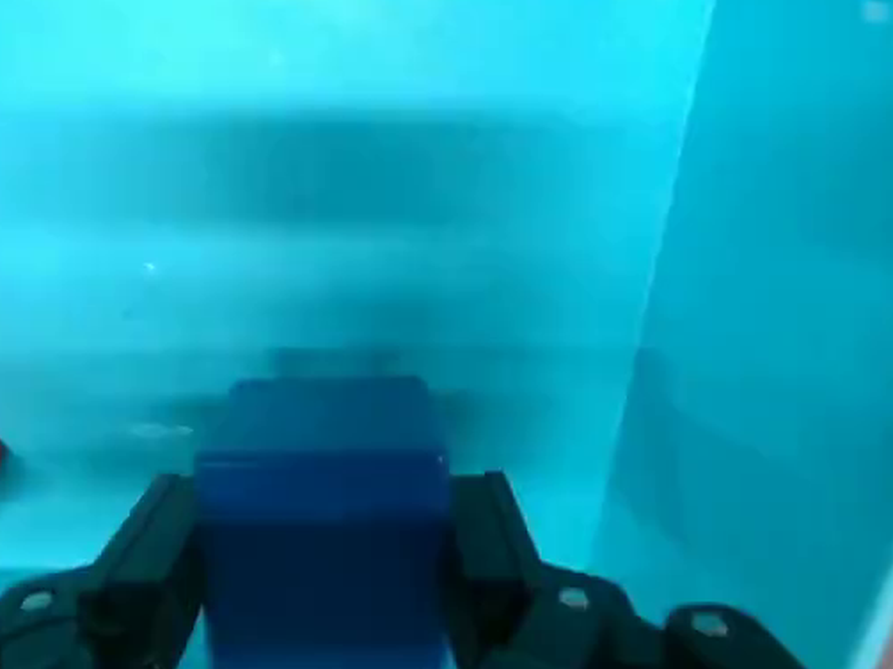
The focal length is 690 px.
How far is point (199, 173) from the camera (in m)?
0.188
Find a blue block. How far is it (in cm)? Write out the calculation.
Pixel: (322, 478)
Opposite edges: (202, 531), (447, 526)
Apparent size = √((447 − 202)² + (531 − 526)²) = 245 px
Physical size ≈ 4.3 cm
Depth = focal length × physical size / apparent size = 690 × 4.3 / 245 = 12.1 cm
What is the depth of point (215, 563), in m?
0.122
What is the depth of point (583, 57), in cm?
18.3
